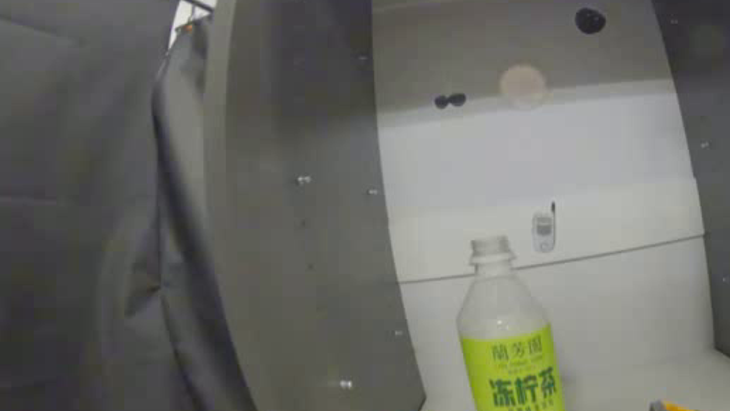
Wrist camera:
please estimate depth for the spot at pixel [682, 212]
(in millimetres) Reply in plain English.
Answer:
Depth: 473 millimetres.
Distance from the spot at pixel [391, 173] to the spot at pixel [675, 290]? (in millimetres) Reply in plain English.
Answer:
They're about 418 millimetres apart.
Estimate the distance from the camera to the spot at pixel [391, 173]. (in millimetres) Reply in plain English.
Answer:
Depth: 592 millimetres.
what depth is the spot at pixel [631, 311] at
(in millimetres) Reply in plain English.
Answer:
The depth is 496 millimetres.
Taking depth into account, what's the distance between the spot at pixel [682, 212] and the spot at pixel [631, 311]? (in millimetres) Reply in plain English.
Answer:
Straight line: 165 millimetres.
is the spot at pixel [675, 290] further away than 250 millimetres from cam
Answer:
Yes.
